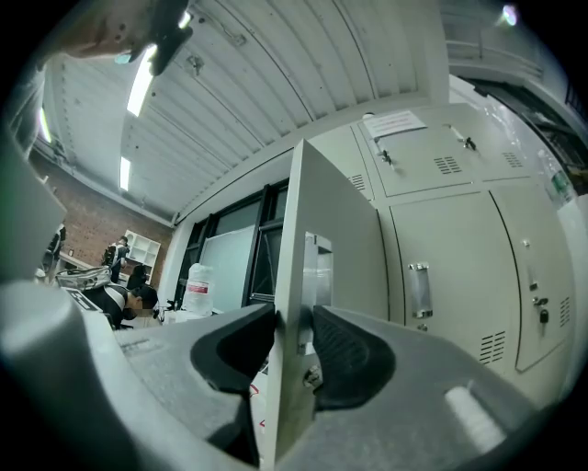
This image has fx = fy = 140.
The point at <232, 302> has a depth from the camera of 1.57 m.
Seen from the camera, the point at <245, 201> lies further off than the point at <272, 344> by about 2.17 m.
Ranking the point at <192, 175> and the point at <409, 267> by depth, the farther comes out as the point at <192, 175>.
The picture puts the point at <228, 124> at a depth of 1.37 m.
